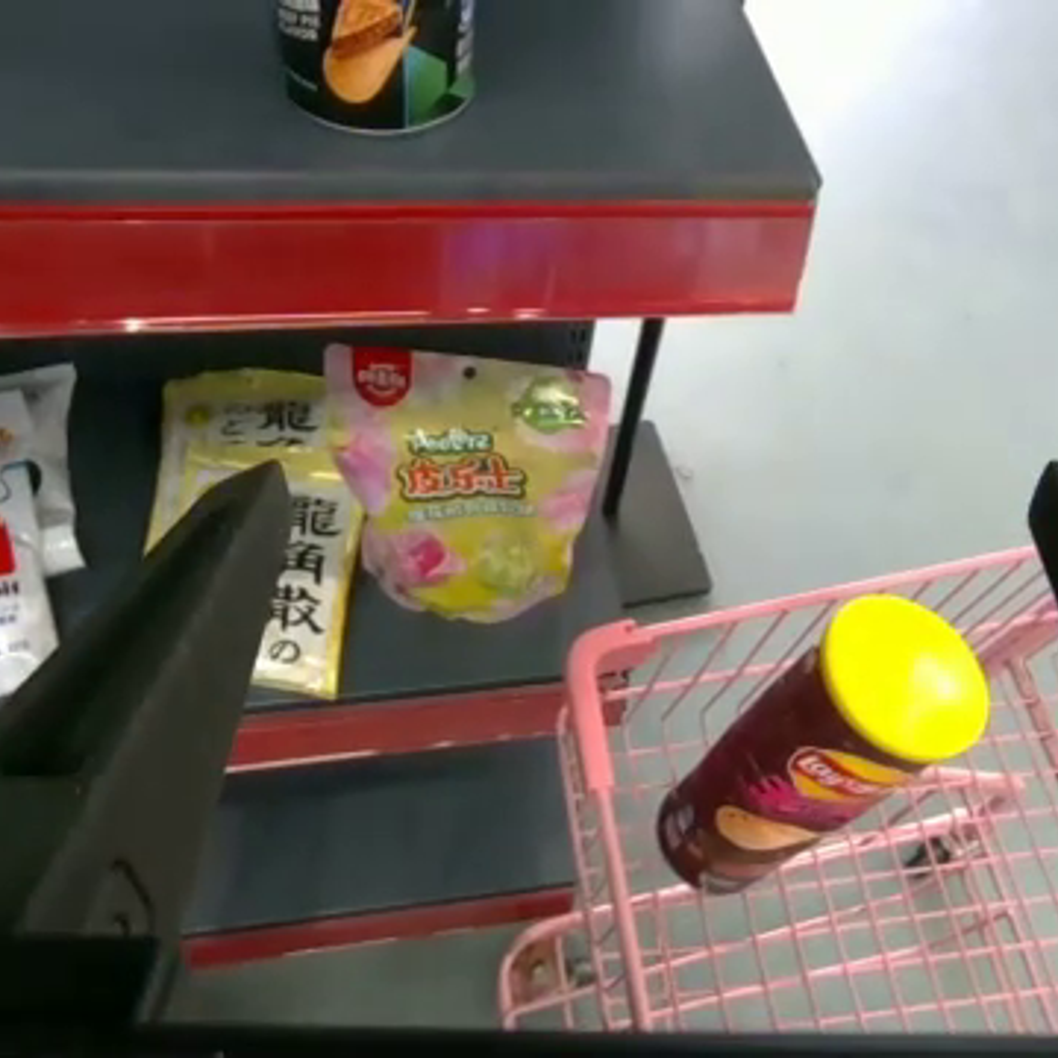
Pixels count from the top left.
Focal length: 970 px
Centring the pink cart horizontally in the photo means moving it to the left.
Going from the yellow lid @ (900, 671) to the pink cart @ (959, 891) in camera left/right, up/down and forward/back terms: 31.1 centimeters right, 36.3 centimeters down and 74.9 centimeters forward.
